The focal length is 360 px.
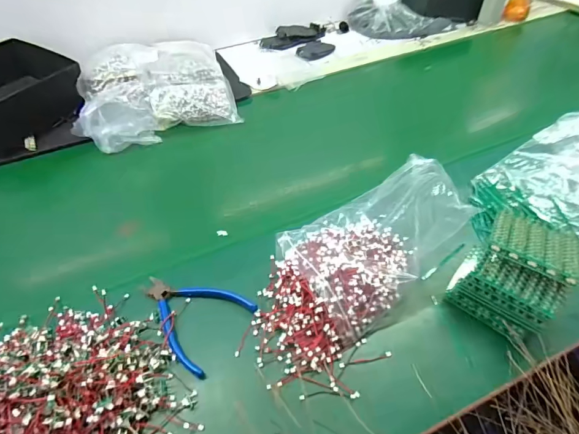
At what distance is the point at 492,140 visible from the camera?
127.2 cm

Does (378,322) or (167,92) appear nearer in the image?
(378,322)

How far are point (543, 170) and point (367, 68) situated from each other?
51.6 centimetres

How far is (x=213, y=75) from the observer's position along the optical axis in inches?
31.04

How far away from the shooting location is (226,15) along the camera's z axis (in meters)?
1.010

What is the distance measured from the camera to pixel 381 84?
3.149 ft

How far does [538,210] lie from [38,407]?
0.634m

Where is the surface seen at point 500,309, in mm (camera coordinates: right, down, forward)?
(230, 102, 392)

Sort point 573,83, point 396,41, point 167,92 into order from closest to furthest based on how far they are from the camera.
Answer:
point 167,92
point 396,41
point 573,83

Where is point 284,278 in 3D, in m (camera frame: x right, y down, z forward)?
(-0.006, 0.074, 0.426)

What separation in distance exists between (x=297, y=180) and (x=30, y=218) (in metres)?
0.788

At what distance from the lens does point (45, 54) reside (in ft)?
2.729

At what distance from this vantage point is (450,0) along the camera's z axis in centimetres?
96.6

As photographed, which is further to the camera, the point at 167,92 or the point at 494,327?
the point at 167,92

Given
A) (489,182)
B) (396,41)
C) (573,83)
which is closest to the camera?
(489,182)

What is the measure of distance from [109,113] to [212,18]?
1.698 ft

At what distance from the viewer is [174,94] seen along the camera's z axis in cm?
71.9

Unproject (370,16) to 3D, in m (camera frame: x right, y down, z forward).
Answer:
(0.229, -0.564, 1.023)

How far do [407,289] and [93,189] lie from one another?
989mm

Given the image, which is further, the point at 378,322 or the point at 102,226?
the point at 102,226

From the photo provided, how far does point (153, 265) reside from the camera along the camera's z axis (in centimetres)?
126.4

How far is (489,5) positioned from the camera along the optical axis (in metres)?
0.962

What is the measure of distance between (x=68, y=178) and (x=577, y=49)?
154.0cm
